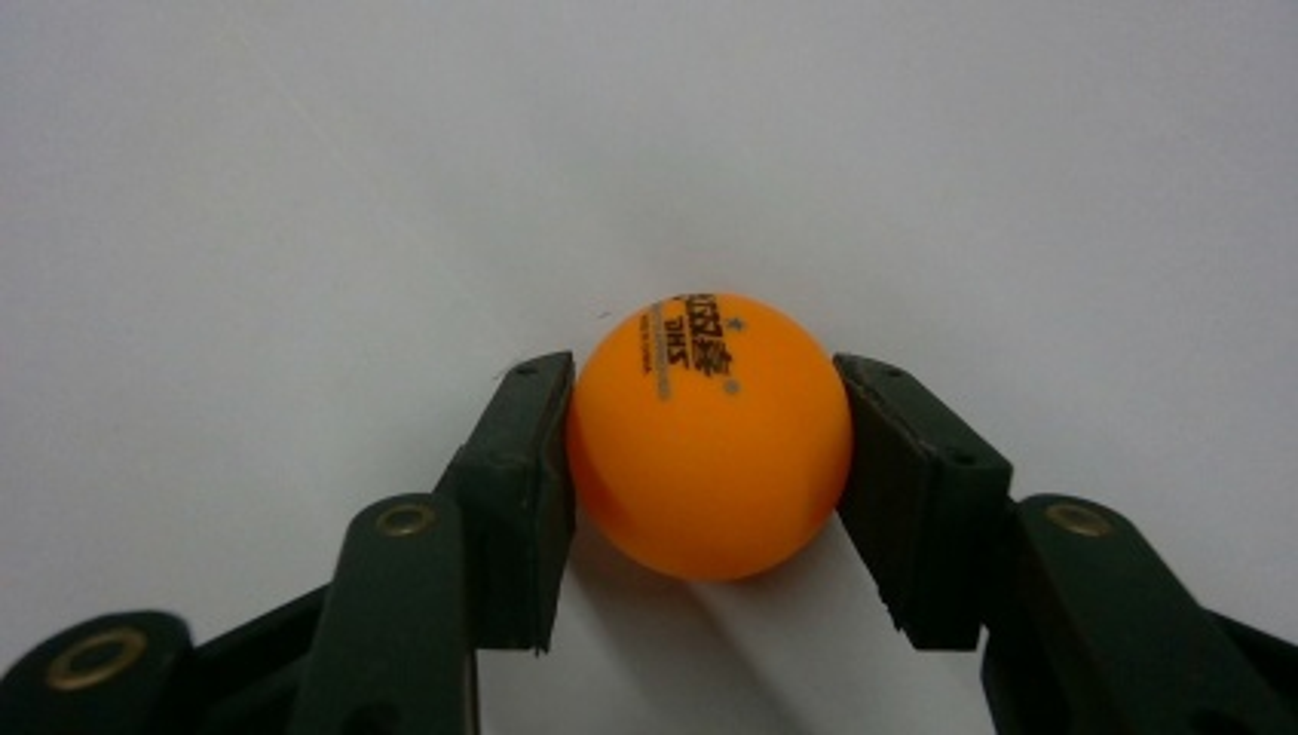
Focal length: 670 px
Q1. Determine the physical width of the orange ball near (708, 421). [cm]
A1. 3.2

